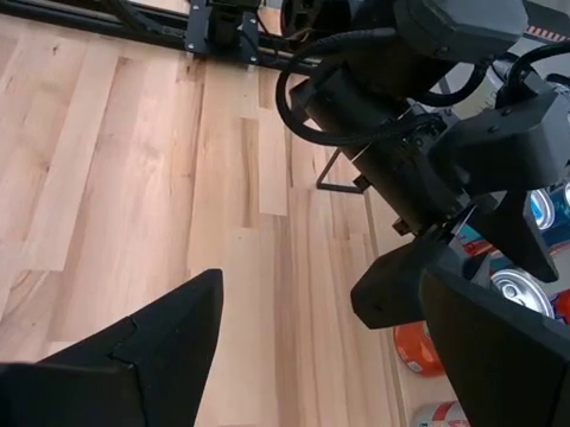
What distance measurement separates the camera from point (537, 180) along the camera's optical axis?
0.191 metres

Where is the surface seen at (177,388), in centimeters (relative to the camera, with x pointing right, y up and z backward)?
(-2.0, -3.3, -7.3)

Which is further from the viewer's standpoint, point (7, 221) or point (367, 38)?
point (7, 221)

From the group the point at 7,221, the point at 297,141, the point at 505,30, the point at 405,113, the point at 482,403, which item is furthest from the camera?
the point at 297,141

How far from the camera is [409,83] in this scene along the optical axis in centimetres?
20.2

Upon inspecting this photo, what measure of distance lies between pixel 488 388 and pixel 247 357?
1.344 feet

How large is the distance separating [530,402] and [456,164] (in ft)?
0.565

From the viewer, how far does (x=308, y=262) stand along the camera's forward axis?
0.536 metres

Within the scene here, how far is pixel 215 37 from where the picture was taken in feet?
2.149

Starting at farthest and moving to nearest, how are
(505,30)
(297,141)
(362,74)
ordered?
(297,141) → (362,74) → (505,30)

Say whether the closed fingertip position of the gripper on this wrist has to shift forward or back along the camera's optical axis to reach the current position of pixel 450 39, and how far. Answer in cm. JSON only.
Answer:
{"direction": "forward", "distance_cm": 6.0}

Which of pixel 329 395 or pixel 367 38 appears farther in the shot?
pixel 329 395

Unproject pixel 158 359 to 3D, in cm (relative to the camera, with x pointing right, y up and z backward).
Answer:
(-2.1, -2.5, -6.4)

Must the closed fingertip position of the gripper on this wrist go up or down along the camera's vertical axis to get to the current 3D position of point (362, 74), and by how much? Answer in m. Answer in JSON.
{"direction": "up", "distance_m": 0.096}

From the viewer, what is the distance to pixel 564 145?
191 mm

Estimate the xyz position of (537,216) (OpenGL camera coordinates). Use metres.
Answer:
(0.201, -0.002, -0.301)

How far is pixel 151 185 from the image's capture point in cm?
52.8

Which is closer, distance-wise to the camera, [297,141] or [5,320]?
[5,320]

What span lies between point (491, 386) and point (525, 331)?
0.016 meters

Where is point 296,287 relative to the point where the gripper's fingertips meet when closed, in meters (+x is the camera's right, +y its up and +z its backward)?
(0.003, -0.080, -0.403)

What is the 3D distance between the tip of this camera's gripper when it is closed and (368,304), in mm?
117

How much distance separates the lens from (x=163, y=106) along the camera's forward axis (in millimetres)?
599

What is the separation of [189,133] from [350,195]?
0.882 feet

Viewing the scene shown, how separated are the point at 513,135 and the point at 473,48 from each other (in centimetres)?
4.7

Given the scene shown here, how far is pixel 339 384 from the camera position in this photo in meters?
0.466

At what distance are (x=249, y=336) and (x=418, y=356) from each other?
210 mm

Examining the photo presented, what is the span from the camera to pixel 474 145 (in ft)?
0.668
